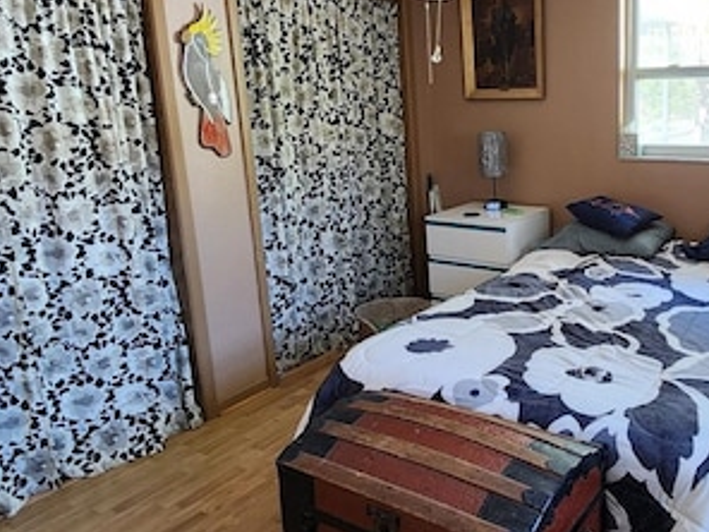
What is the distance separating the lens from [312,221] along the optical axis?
373 centimetres

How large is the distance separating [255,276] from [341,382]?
130 cm

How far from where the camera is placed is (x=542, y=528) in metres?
1.45

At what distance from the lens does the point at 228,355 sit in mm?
3397

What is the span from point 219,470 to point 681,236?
2505 mm

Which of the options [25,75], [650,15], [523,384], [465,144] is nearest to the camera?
[523,384]

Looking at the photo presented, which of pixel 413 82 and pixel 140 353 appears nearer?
pixel 140 353

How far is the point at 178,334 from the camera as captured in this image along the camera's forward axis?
10.5 feet

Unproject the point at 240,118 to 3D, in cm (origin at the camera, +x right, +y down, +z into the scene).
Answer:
(-50, -70, 326)

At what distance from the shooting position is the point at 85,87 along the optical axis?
2779 mm

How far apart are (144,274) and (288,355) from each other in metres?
0.98

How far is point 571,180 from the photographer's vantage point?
12.0ft

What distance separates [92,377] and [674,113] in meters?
3.00

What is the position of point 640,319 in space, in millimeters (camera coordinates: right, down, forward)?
(1076, 204, 2313)

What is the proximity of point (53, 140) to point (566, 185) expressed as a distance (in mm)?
2509

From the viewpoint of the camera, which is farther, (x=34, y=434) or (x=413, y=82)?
(x=413, y=82)

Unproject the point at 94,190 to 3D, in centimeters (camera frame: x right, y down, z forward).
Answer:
(-97, -31, 285)

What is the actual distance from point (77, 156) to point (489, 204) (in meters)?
2.12

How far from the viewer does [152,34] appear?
2920 mm

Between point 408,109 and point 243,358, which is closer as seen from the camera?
point 243,358

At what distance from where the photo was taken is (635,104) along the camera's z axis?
10.9ft

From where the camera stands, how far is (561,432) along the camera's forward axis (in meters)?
1.74

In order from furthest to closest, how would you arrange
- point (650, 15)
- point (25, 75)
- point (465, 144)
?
point (465, 144), point (650, 15), point (25, 75)
